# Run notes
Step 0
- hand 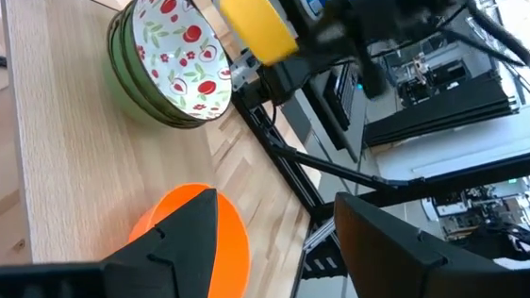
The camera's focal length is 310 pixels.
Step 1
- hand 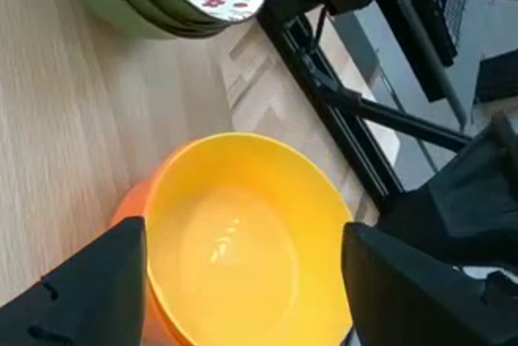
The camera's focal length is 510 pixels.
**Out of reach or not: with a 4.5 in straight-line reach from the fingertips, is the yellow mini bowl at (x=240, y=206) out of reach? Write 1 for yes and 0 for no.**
1

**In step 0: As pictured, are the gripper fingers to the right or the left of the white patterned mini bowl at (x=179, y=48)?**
right

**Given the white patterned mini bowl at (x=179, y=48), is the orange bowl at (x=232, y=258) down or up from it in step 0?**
down

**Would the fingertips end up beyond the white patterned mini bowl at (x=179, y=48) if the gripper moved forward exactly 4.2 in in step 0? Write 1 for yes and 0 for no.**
0

